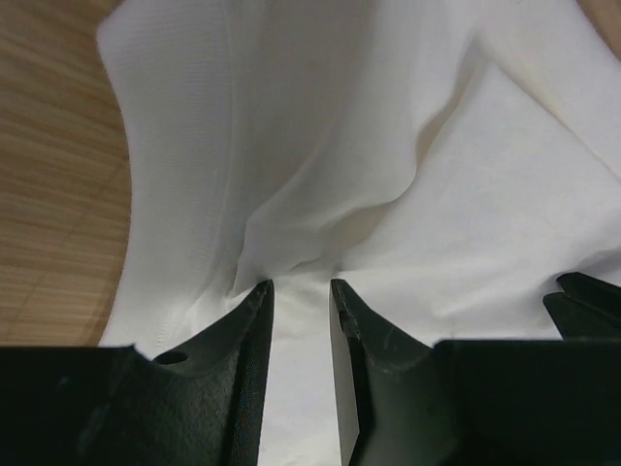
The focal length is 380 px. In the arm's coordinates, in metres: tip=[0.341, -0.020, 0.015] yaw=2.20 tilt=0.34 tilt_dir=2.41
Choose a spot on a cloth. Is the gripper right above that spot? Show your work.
Cloth: pixel (419, 150)
Going straight down, the gripper lands at: (299, 273)
Gap right in the image ≈ 0.043 m
Gap up in the image ≈ 0.048 m
Image right, in the arm's axes = (cos(yaw), sin(yaw)) = (cos(2.20), sin(2.20)) = (-0.589, 0.808)
Image up, in the arm's axes = (-sin(yaw), cos(yaw)) = (-0.808, -0.589)
Move = gap right × image right + gap up × image up = 0.043 × (-0.589, 0.808) + 0.048 × (-0.808, -0.589) = (-0.064, 0.006) m
Target = tip + move = (0.341, -0.020) + (-0.064, 0.006) = (0.277, -0.014) m
Distance to move = √((-0.064)² + 0.006²) = 0.064 m
Lined up (within 0.02 m)? 0.064 ≥ 0.02, so no
